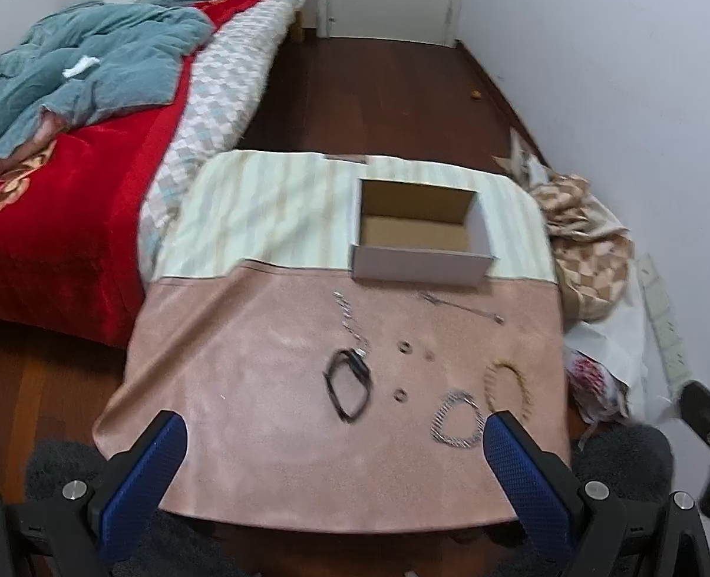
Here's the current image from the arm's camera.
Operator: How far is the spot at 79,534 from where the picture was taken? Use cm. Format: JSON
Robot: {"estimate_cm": 4.4}
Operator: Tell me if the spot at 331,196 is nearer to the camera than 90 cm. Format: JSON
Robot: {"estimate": true}
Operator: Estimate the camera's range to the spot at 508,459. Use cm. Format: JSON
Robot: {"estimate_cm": 9.2}
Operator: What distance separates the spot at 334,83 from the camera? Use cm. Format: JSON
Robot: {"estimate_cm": 160.9}
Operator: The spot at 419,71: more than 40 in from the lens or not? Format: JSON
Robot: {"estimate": true}
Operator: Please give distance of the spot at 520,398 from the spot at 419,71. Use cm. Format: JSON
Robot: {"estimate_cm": 193.7}
